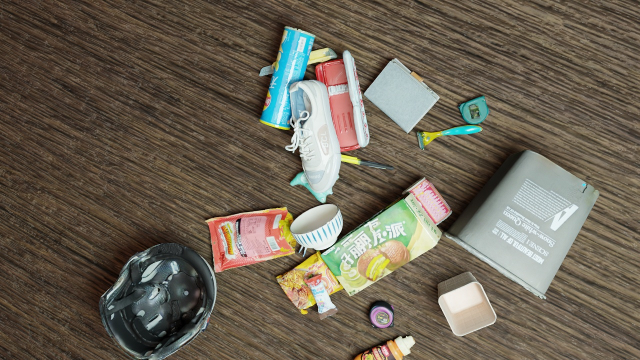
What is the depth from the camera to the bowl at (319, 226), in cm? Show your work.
Edges: (295, 238), (341, 213)
Physical span across the view: about 11.5 cm
Span in pixels = sqrt((341 - 295)^2 + (238 - 213)^2) = 52 px
Focal length: about 460 px
Distance = focal length * physical span / span in pixels = 460 * 11.5 / 52 = 101.7 cm
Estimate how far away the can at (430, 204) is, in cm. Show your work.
Edges: (412, 184), (448, 217)
Physical span across the view: about 10.2 cm
Span in pixels = sqrt((448 - 412)^2 + (217 - 184)^2) = 49 px
Distance = focal length * physical span / span in pixels = 460 * 10.2 / 49 = 95.8 cm
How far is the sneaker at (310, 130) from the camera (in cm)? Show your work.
Edges: (298, 81), (323, 192)
Physical span across the view: about 23.9 cm
Span in pixels = sqrt((323 - 298)^2 + (192 - 81)^2) = 114 px
Distance = focal length * physical span / span in pixels = 460 * 23.9 / 114 = 96.4 cm
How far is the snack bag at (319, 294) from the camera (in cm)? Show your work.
Edges: (314, 276), (329, 315)
Physical span across the view: about 9.4 cm
Span in pixels = sqrt((329 - 314)^2 + (315 - 276)^2) = 42 px
Distance = focal length * physical span / span in pixels = 460 * 9.4 / 42 = 103.0 cm
